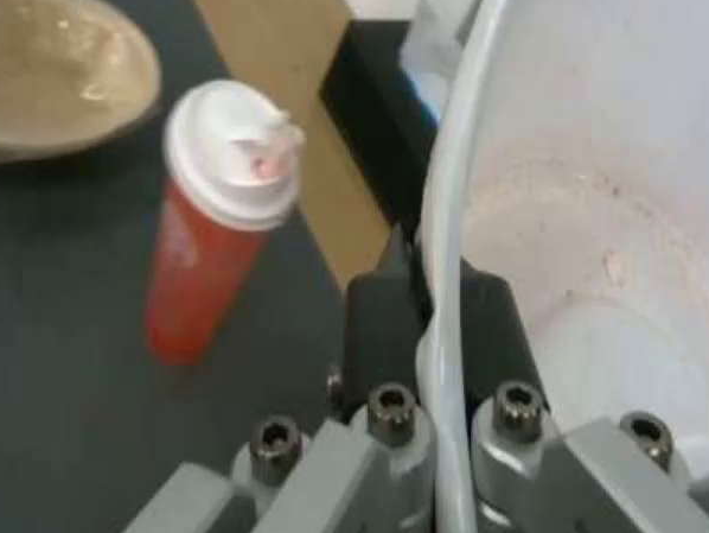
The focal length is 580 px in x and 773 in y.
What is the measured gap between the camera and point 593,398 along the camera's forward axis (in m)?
0.193

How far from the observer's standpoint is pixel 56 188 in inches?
20.85

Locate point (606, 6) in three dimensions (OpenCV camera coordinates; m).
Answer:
(0.077, -0.059, 0.173)

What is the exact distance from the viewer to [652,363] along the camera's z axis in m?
0.201

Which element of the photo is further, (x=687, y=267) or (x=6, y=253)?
(x=6, y=253)

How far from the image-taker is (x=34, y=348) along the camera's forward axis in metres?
0.460

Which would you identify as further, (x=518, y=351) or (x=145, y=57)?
(x=145, y=57)

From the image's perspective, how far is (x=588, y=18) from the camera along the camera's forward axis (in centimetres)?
17.3

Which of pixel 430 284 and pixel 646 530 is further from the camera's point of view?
pixel 430 284

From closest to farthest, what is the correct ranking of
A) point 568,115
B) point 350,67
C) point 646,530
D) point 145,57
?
point 646,530
point 568,115
point 145,57
point 350,67

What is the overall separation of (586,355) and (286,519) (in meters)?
0.152

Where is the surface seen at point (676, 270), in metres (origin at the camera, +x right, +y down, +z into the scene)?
(0.118, 0.001, 0.209)

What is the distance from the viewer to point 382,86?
2.225 feet

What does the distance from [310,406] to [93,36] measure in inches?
13.23

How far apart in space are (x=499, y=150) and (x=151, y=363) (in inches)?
15.37

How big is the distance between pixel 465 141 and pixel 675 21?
10.6cm

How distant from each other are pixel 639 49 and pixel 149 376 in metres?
0.425

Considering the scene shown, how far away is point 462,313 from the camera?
0.117 meters

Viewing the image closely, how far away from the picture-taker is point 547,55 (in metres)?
0.177

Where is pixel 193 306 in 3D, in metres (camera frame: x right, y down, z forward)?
(-0.124, 0.023, 0.445)

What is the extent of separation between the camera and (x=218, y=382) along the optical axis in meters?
0.517

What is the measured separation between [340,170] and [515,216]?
534mm

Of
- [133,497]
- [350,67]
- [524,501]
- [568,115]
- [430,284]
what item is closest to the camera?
[524,501]
